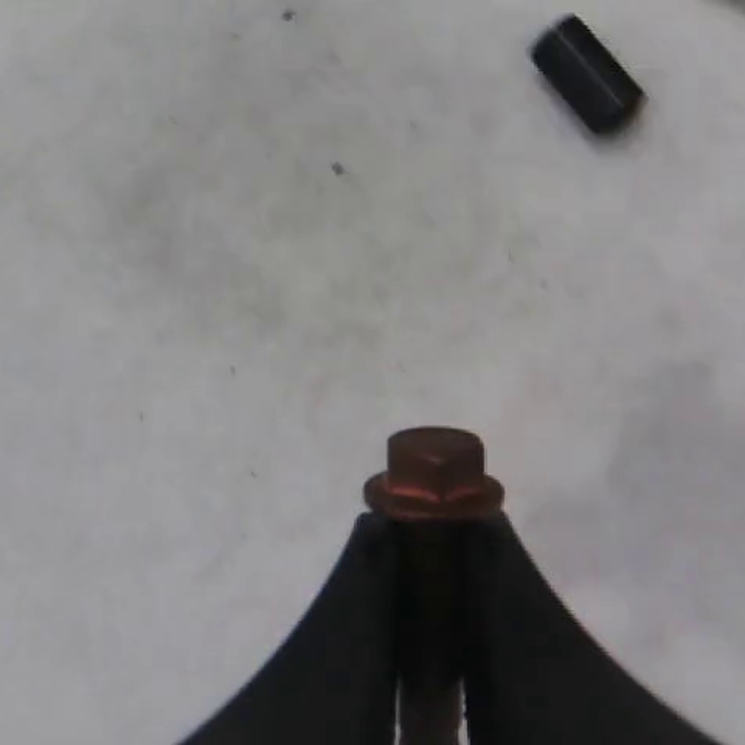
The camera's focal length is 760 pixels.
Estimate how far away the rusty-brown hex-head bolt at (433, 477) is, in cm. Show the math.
True span: about 1.3 cm
Endpoints: (433, 427), (433, 519)
Span in the image = 519 - 427 = 92 px
Depth = focal length * true span / span in the image = 760 * 1.3 / 92 = 10.7 cm
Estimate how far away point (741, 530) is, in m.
0.215
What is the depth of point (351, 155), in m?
0.232
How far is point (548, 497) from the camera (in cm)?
22.0
